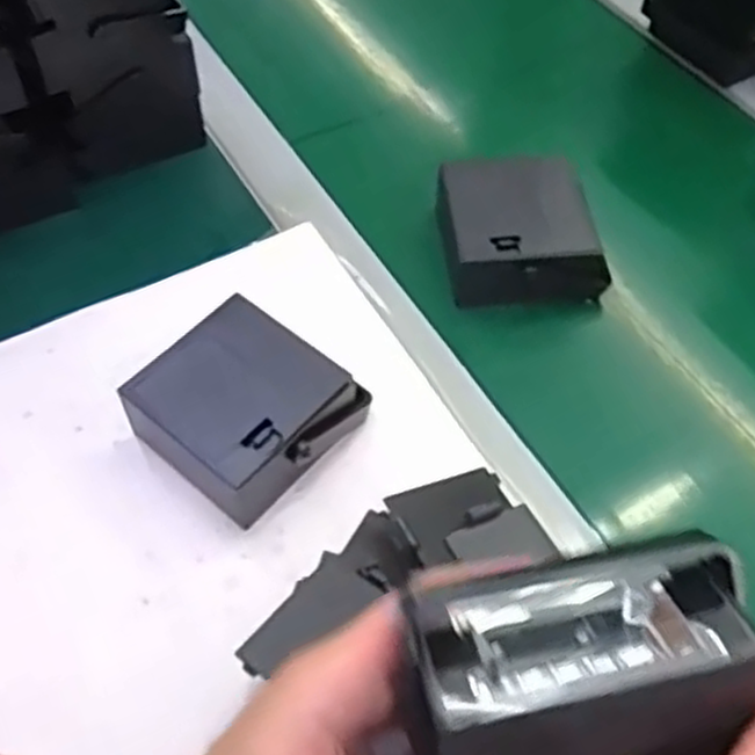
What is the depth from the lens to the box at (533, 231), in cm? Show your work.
Edge pixels: (439, 231), (597, 232)
Physical size across the line of sight ≈ 9.4 cm
Apparent size = √((597 − 439)² + (232 − 231)²) = 158 px
Focal length ≈ 890 px
Depth = focal length × physical size / apparent size = 890 × 9.4 / 158 = 52.9 cm
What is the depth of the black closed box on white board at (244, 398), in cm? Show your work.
Edge pixels: (175, 470), (310, 345)
Physical size across the line of sight ≈ 9.1 cm
Apparent size = √((310 − 175)² + (470 − 345)²) = 184 px
Depth = focal length × physical size / apparent size = 890 × 9.1 / 184 = 44.0 cm
